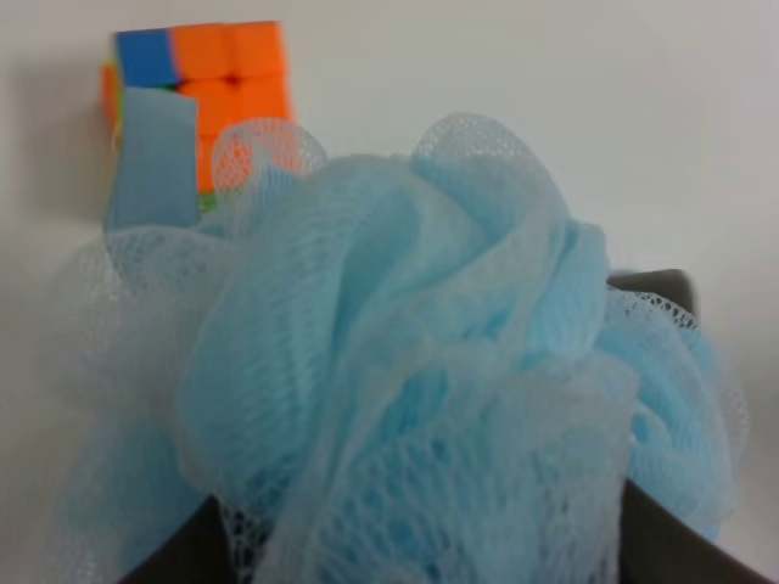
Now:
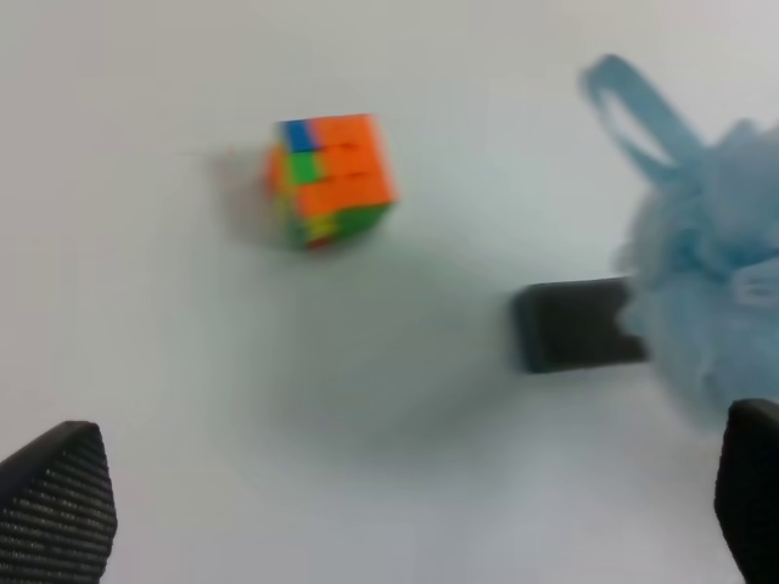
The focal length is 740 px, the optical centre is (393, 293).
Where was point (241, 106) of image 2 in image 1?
out of view
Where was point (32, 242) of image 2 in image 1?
out of view
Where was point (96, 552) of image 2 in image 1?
on the gripper
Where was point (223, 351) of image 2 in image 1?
out of view
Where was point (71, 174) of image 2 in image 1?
out of view
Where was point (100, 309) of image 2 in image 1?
out of view
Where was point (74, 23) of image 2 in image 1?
out of view
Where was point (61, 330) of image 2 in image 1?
out of view
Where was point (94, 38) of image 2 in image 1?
out of view
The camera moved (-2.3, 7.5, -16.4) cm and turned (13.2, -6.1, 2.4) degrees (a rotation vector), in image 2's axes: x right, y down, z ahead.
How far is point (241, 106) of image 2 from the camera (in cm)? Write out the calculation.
Same point in image 1: out of view, so can't triangulate
Depth ≈ 47.1 cm
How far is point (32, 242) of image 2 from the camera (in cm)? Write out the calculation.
Same point in image 1: out of view, so can't triangulate
Depth ≈ 41.6 cm
